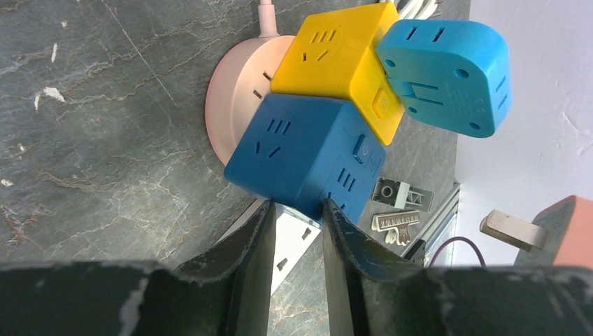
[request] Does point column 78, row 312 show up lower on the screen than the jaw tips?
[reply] Yes.
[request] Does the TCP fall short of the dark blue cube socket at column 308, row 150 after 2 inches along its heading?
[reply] No
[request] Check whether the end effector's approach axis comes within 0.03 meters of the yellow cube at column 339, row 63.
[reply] No
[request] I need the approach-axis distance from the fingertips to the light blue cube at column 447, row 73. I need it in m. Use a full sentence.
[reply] The approach-axis offset between the TCP and the light blue cube at column 447, row 73 is 0.034 meters.
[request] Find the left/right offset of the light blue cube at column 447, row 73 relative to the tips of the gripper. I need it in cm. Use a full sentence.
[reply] The side-to-side move that centers the gripper on the light blue cube at column 447, row 73 is 6.6 centimeters right.
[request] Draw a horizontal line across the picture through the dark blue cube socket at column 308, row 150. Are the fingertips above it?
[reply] No.
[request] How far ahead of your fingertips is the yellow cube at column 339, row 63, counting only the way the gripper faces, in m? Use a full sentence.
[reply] Looking down the gripper's axis, the fingertips are behind the yellow cube at column 339, row 63 by 0.060 meters.
